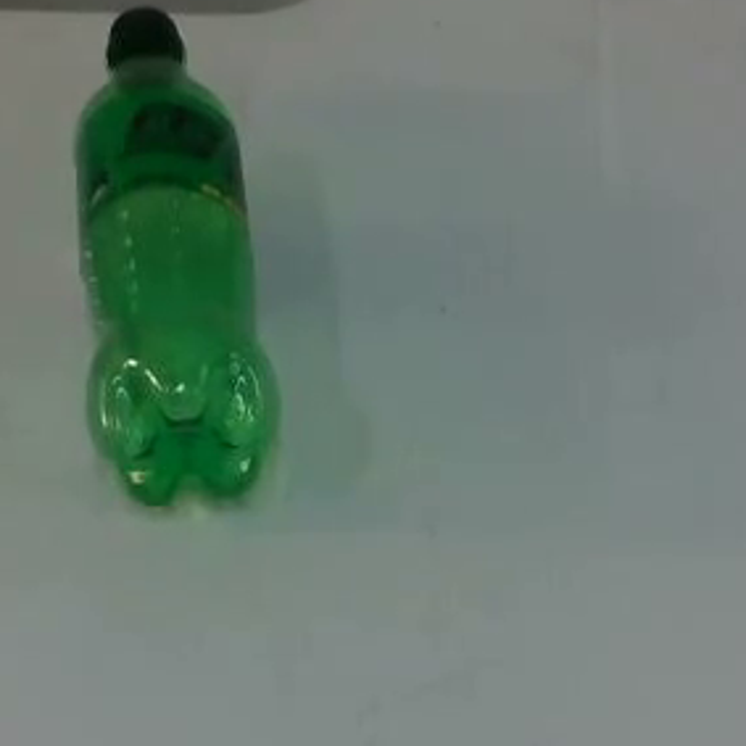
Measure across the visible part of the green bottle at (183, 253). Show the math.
Actual size ≈ 5.8 cm
Opposite edges: (81, 259), (250, 250)
Apparent size = √((250 - 81)² + (259 - 250)²) = 169 px
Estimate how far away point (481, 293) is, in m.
0.589
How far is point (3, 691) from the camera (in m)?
0.480
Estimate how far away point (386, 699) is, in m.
0.472
